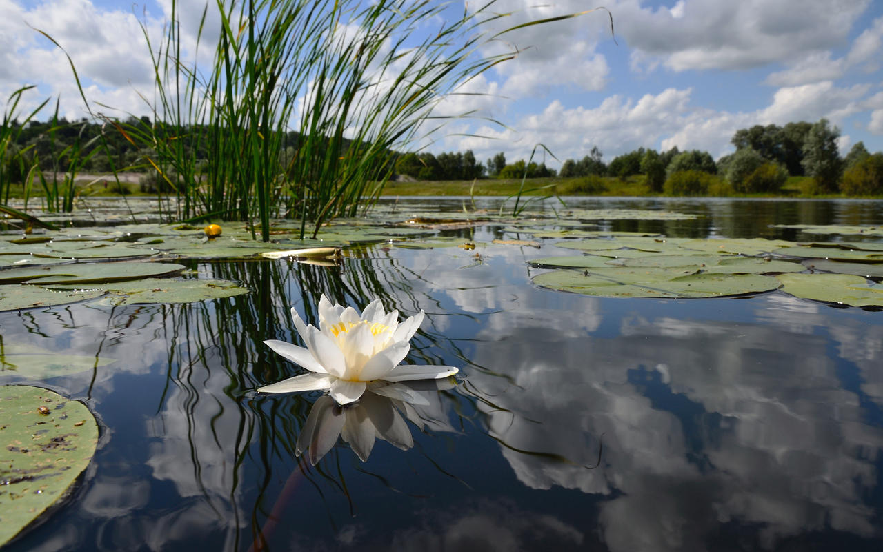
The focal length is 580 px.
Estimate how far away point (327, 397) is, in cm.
42.0
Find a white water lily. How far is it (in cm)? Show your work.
Position in the image: (352, 350)
Edge pixels: (270, 347), (456, 368)
Size in the image = √((456 - 270)² + (368 - 347)²) = 187 px
Real size ≈ 13.5 cm
Depth = focal length · real size / size in the image = 580 · 13.5 / 187 = 41.9 cm
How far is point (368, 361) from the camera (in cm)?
41.9
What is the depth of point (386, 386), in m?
0.42
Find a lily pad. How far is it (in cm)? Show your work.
Position in the image: (653, 283)
Edge pixels: (533, 281), (777, 286)
Size in the image = √((777 - 533)² + (286 - 281)²) = 244 px
Real size ≈ 21.4 cm
Depth = focal length · real size / size in the image = 580 · 21.4 / 244 = 50.9 cm
